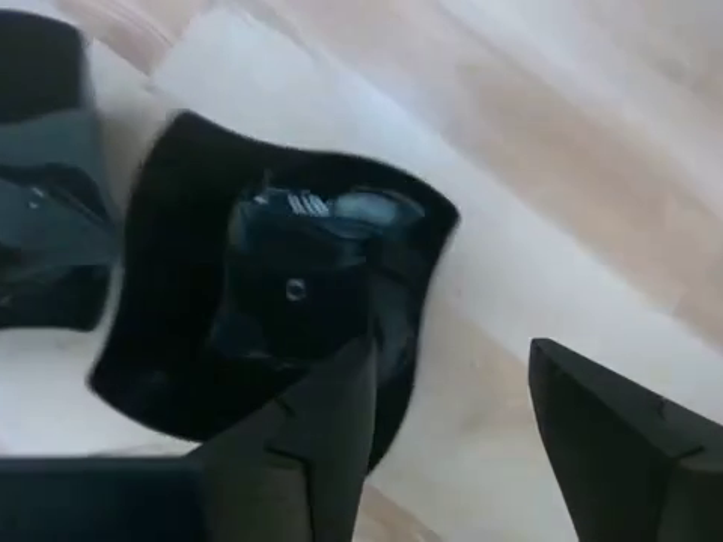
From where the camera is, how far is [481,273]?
16.4 centimetres

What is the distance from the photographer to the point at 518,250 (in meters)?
0.162

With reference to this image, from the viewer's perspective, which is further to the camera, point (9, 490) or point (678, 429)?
point (678, 429)

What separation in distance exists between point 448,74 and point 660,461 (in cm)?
13.7

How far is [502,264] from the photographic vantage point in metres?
0.163

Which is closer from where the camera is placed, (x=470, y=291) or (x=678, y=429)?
(x=678, y=429)

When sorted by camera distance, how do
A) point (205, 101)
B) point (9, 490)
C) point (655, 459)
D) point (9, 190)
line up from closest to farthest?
point (9, 490)
point (655, 459)
point (9, 190)
point (205, 101)

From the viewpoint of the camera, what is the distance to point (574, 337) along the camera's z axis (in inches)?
6.39

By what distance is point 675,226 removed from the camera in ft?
0.513

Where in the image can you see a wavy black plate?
[264, 286]

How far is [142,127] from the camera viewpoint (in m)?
0.171

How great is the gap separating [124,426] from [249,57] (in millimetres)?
134

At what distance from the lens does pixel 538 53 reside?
0.515 ft

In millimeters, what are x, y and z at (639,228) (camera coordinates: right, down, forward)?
(94, -15, 158)

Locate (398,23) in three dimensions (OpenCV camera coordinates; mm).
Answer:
(12, -82, 161)

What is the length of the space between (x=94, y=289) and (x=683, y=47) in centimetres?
20.6

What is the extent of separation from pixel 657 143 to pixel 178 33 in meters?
0.164

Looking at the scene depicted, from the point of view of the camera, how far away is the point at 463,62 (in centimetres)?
16.0
